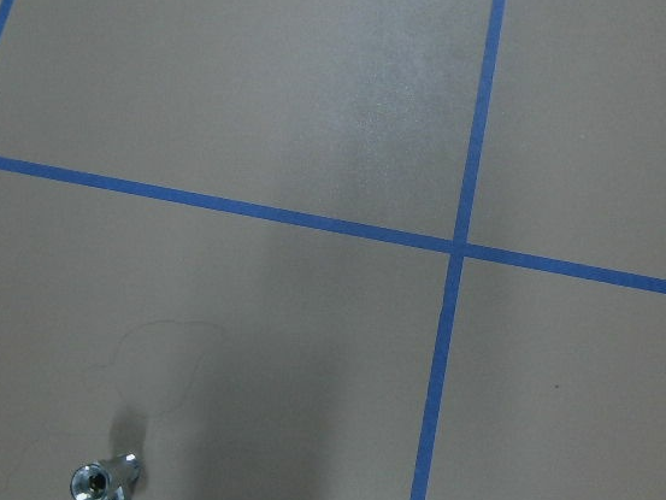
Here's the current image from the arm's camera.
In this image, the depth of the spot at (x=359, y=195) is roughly 0.420 meters.
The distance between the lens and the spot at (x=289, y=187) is 0.423 meters.
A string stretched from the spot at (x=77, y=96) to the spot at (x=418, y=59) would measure 0.274 meters.
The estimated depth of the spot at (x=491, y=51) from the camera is 0.443 meters.
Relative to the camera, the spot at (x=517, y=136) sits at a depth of 0.427 meters.
